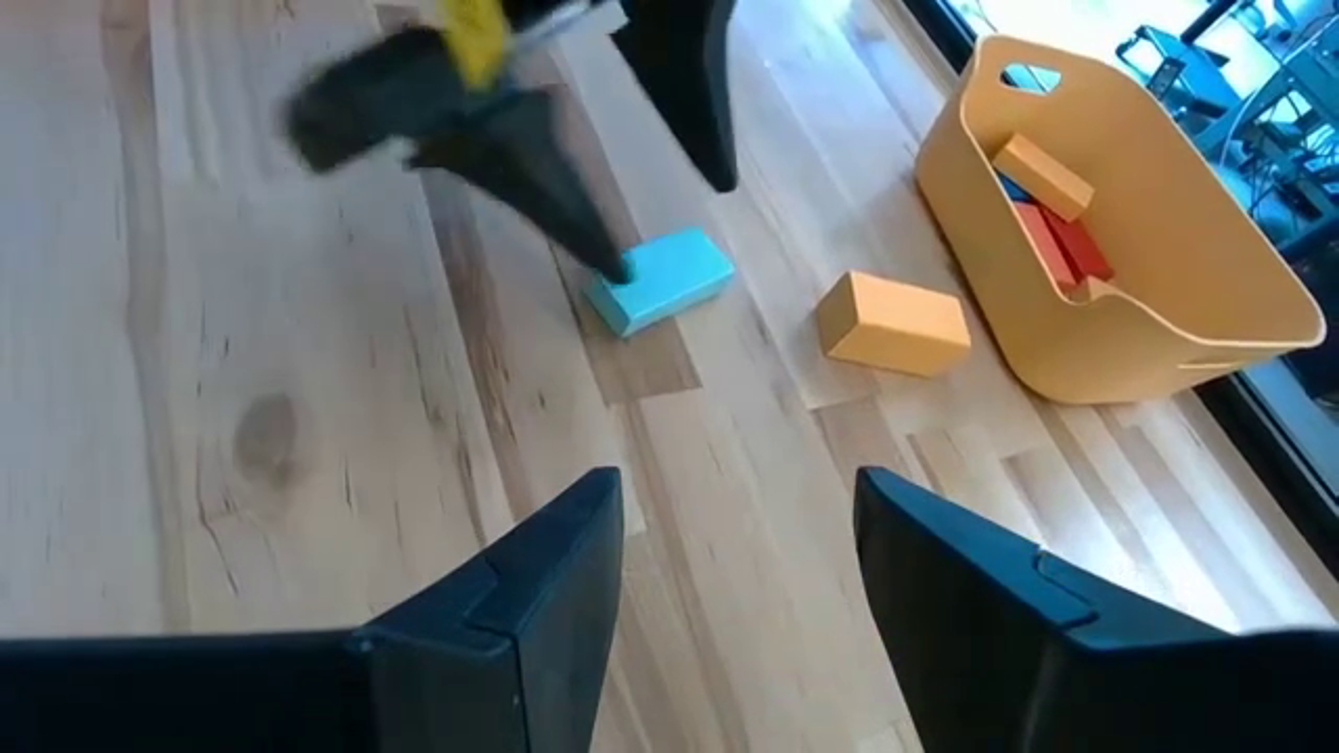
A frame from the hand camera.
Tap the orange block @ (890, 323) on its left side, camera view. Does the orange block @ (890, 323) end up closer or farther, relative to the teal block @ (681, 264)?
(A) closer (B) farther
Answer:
(B)
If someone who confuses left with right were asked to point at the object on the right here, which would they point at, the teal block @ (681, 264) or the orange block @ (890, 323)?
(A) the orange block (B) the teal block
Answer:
(B)
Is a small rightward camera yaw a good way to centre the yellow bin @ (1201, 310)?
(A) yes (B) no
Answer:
(A)
